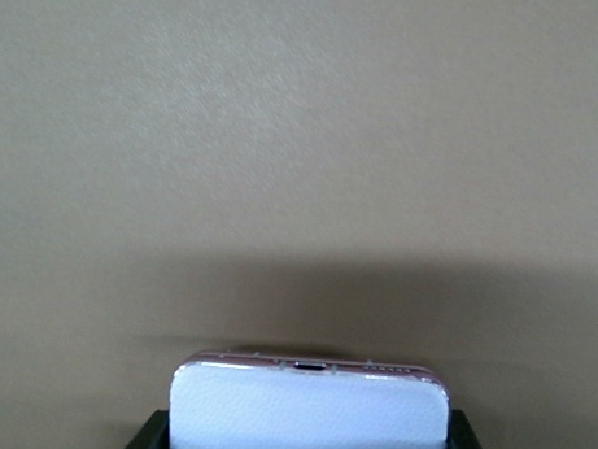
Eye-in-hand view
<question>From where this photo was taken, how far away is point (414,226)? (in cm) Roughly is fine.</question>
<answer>Around 16cm.</answer>
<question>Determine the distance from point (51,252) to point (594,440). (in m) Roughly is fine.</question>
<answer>~0.19m</answer>
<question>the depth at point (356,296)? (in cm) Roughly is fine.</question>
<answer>The camera is 16cm from point (356,296).</answer>
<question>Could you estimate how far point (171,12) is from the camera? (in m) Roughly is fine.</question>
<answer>I'd estimate 0.16m.</answer>
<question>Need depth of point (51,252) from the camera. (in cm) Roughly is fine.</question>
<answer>Maybe 17cm.</answer>
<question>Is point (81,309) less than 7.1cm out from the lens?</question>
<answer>No</answer>
